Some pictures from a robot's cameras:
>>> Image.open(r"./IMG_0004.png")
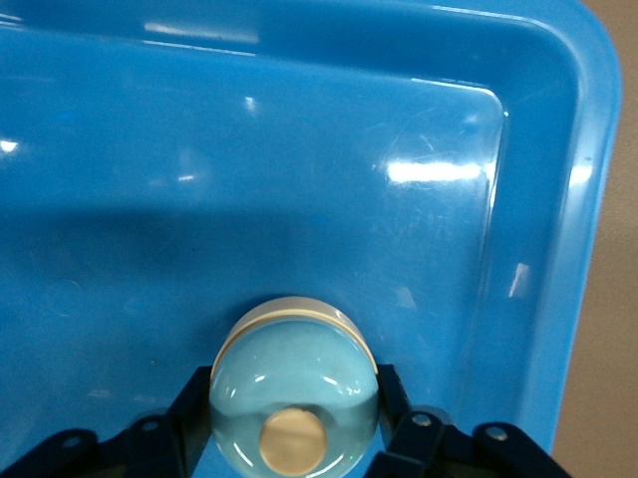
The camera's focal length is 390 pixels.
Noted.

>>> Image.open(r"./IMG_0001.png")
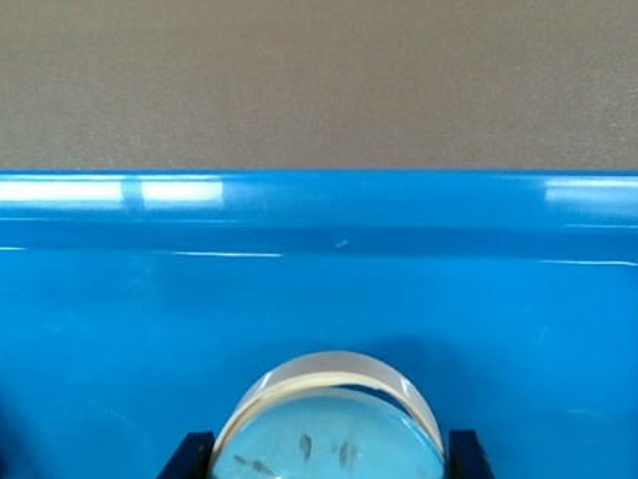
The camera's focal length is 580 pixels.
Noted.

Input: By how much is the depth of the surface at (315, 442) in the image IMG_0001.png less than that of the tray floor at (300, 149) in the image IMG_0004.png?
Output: 3.3 centimeters
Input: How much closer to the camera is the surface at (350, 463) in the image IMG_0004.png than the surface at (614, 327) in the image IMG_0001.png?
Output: 3.6 centimeters
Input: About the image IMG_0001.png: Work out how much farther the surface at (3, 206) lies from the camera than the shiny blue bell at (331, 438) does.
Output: 3.8 centimeters
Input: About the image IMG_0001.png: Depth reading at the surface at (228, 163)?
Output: 18.1 centimeters
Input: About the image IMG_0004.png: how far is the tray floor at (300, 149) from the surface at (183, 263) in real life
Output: 6.7 centimeters
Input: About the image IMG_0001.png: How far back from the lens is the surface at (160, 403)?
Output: 19.0 centimeters
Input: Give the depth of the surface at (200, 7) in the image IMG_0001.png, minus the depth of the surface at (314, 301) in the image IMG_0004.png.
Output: 2.7 centimeters
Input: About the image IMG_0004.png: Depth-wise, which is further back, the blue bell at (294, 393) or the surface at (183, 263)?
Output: the surface at (183, 263)
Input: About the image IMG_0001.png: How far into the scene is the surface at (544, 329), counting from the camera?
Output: 16.1 centimeters
